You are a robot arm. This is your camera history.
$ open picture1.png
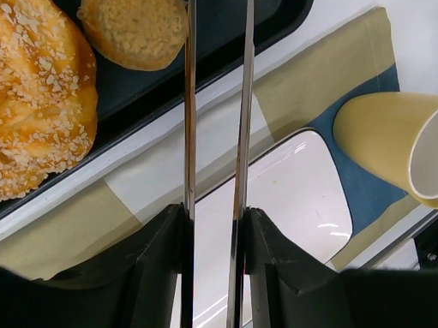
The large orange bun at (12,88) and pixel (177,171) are 133 millimetres apart.
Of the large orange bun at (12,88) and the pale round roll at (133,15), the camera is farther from the pale round roll.
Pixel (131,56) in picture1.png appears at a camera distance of 218 millimetres.
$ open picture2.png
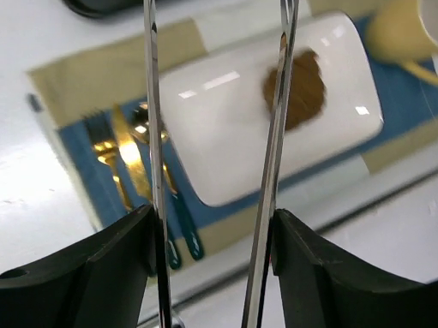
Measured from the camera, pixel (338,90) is 402 millimetres away.
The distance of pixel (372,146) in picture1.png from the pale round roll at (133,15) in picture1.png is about 211 millimetres.
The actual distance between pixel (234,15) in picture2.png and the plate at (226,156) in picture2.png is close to 160 millimetres.
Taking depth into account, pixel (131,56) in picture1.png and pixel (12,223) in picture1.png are 154 millimetres apart.
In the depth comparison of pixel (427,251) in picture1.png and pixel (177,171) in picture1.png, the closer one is pixel (177,171) in picture1.png.
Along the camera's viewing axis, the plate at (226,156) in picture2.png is 370 millimetres out.
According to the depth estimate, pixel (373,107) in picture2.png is 404 millimetres from the camera.
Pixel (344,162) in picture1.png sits 351 millimetres from the camera.
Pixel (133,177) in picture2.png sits 368 millimetres from the camera.
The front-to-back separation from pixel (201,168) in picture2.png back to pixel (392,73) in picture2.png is 72 millimetres.
